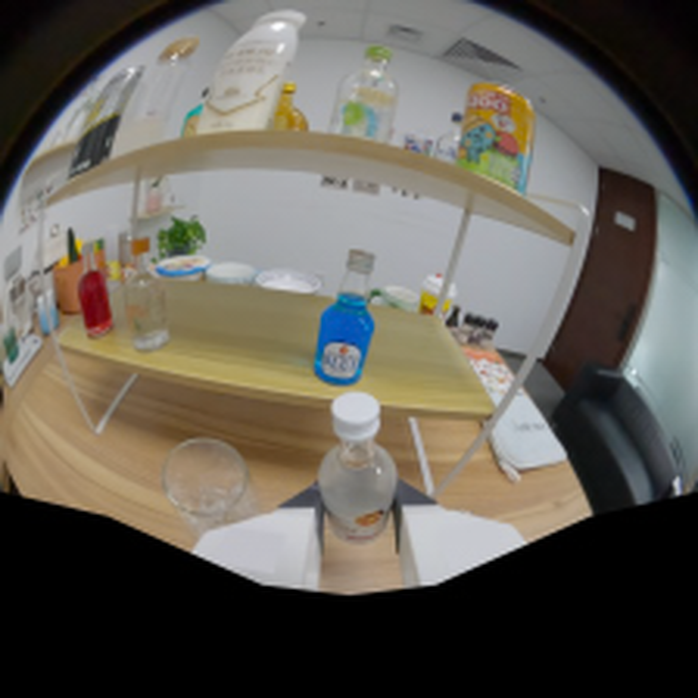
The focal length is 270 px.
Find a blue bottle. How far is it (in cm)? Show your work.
Position in the image: (344, 334)
Edge pixels: (333, 380), (365, 253)
Size in pixels = √((365 - 333)² + (380 - 253)²) = 131 px
Actual size ≈ 9.4 cm
Distance = focal length × actual size / size in pixels = 270 × 9.4 / 131 = 19.4 cm
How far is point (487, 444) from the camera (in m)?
0.396
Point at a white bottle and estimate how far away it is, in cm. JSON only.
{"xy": [356, 481], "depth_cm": 9.7}
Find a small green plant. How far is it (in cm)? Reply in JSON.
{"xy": [182, 235], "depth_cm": 111.3}
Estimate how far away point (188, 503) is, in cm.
17.5
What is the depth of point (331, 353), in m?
0.193
